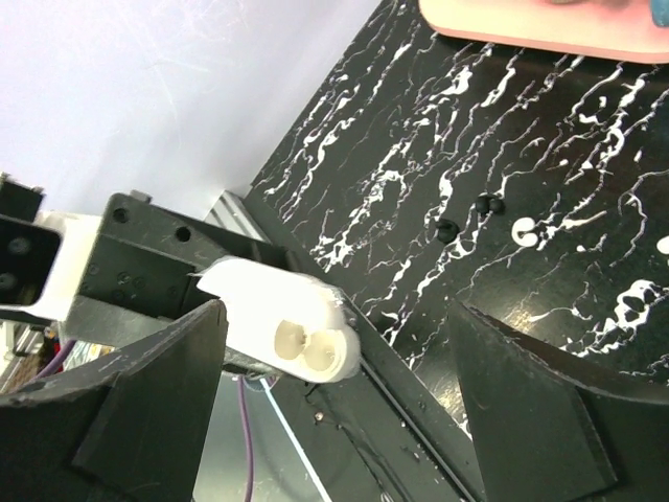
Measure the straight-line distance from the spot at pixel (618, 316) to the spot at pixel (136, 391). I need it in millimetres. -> 370 millimetres
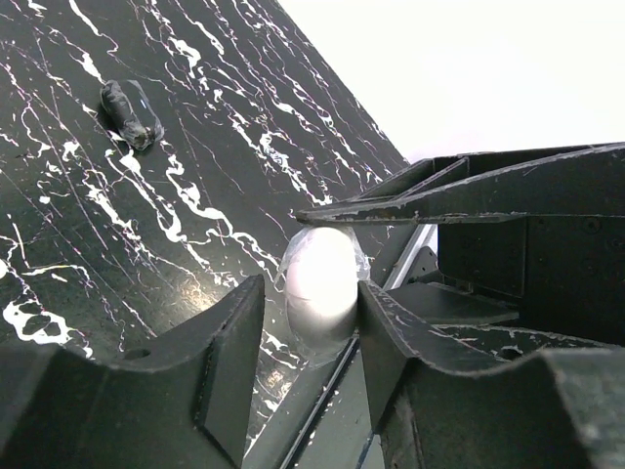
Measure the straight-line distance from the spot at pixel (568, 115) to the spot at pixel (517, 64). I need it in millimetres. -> 115 millimetres
